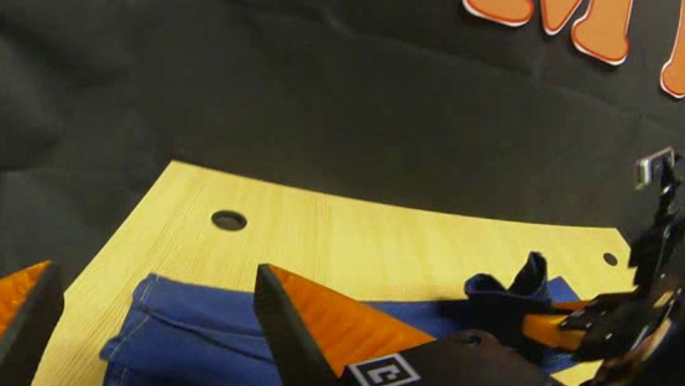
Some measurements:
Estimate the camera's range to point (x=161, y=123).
The depth is 62.3 cm.

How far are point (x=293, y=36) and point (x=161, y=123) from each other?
It comes to 29.2 cm.

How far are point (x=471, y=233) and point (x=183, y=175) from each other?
About 57.1 cm apart.

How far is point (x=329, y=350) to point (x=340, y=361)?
About 0.7 cm apart.

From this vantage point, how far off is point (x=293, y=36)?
Close to 54.0 cm.

